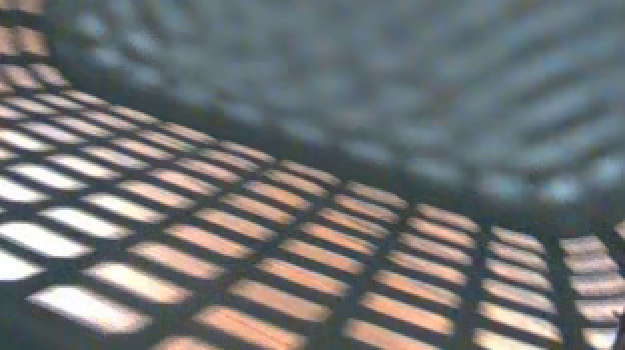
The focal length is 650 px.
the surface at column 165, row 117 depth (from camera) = 38.6 cm
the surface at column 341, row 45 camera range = 35.3 cm
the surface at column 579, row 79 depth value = 32.3 cm
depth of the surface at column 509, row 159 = 33.7 cm
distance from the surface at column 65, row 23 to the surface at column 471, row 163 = 25.8 cm
